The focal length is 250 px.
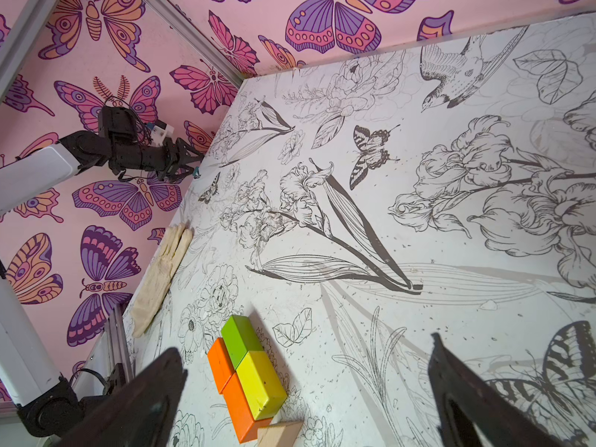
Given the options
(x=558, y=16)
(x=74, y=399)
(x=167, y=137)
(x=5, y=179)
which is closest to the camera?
(x=558, y=16)

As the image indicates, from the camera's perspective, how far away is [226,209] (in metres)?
0.528

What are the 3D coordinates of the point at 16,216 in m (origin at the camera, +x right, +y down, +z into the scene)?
(-0.635, -0.015, 0.582)

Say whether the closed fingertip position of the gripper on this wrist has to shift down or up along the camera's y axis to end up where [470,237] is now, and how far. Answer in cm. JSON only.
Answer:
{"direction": "up", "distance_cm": 3.7}

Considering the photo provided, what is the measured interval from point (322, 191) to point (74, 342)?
0.829 m

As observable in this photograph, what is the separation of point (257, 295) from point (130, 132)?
477 mm

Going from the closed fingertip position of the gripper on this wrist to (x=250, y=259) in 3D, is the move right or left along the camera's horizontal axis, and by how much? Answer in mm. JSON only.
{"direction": "left", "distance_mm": 81}

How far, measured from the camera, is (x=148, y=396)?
0.257ft

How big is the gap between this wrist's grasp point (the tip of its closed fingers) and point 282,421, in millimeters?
245

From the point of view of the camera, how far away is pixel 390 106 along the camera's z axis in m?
0.332

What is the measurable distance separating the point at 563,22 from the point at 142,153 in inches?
27.95

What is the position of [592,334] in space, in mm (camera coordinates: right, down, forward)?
(191, 67, 160)

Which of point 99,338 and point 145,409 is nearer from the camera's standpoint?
point 145,409

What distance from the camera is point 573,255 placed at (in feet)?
0.579

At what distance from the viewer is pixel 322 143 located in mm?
400

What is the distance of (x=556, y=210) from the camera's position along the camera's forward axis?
190mm

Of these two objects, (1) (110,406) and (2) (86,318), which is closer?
(1) (110,406)

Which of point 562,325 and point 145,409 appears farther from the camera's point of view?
point 562,325

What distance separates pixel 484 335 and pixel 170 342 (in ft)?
1.666

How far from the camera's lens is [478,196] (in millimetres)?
229

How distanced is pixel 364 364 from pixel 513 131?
24.8 cm

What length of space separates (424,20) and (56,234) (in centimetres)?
86.9

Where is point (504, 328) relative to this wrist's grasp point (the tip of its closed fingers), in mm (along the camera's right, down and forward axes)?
(154, 25, 93)

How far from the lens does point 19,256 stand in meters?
0.605

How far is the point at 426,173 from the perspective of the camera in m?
0.270

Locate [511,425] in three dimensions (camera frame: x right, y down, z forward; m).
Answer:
(0.052, 0.045, 0.060)

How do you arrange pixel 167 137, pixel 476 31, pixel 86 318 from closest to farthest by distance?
pixel 476 31 < pixel 167 137 < pixel 86 318
